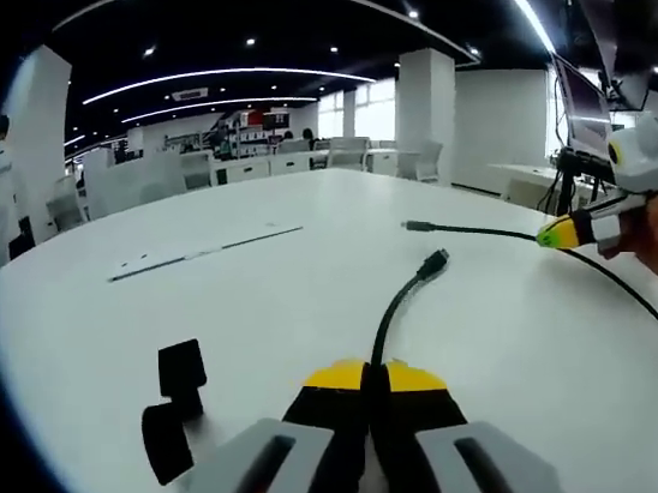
Given the surface at [293, 163] and the surface at [228, 385], the farther one from the lens is the surface at [293, 163].
Between the surface at [298, 78] and the surface at [497, 118], the one that comes first in depth is the surface at [497, 118].
The z-distance from the camera to the surface at [316, 89] is 18.2 ft.
Looking at the surface at [202, 206] and the surface at [340, 394], what sits nearer the lens is the surface at [340, 394].
Measured in 3D, the distance from the surface at [293, 163] to the surface at [298, 78] is 14.0 ft.
